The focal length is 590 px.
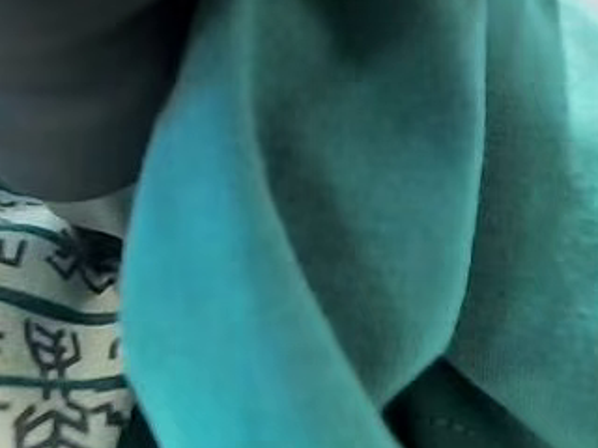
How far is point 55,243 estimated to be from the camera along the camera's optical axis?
0.08m

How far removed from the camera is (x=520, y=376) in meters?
0.07

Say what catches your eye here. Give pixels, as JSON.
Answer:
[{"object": "teal cloth", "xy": [318, 342]}]

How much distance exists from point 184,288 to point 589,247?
0.162 ft

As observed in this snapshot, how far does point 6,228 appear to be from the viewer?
0.08 meters

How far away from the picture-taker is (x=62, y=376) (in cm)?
7.9

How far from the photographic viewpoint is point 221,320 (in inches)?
2.46

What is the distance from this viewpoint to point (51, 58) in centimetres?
6.3

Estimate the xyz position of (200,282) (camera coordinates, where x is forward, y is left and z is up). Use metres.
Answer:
(0.063, 0.010, -0.006)

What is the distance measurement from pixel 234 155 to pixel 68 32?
21 millimetres

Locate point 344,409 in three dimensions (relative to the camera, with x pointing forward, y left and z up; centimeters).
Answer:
(6.2, -0.5, -1.9)

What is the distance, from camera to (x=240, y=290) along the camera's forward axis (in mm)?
62

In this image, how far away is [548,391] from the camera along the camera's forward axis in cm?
7.3
